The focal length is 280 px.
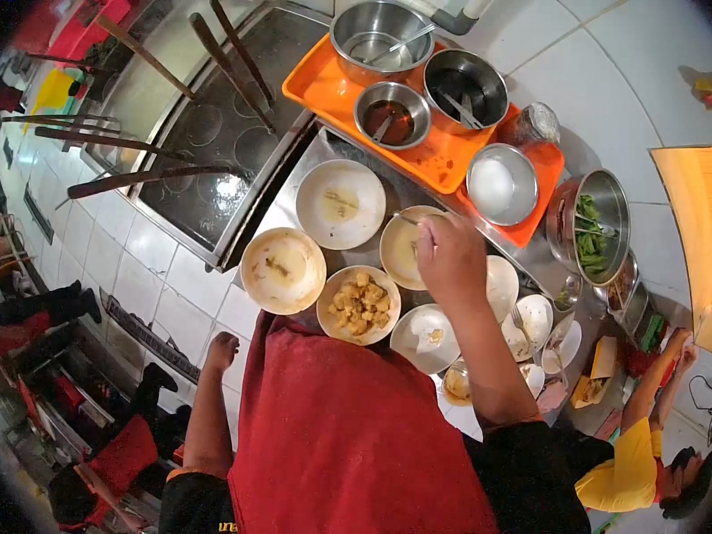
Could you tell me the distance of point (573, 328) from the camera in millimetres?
562

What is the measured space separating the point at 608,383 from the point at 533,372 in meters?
0.53

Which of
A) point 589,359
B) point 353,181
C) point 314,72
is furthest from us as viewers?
point 589,359

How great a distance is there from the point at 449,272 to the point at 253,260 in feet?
1.15

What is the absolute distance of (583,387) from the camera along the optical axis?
0.67 metres

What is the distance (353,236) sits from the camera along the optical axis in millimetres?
492

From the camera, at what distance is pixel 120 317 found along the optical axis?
132.8cm

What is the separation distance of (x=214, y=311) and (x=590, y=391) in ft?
5.99

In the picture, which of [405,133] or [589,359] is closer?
[405,133]

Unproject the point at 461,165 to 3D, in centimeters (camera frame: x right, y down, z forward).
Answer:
(17.7, -17.2, 41.9)

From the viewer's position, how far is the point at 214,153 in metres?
0.50

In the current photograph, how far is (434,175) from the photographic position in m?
0.41

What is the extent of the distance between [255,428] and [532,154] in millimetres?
634

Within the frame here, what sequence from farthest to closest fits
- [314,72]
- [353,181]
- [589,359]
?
[589,359], [353,181], [314,72]

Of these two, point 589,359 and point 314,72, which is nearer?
point 314,72

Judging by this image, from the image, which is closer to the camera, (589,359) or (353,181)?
(353,181)

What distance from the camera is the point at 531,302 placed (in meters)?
0.57

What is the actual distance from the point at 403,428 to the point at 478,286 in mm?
185

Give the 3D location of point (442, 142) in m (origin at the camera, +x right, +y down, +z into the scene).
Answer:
(0.143, -0.210, 0.413)

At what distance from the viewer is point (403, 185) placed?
516 mm

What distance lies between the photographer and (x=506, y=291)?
1.751 ft

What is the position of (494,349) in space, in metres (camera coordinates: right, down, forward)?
(0.179, 0.107, 0.311)

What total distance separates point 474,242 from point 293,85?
0.38m
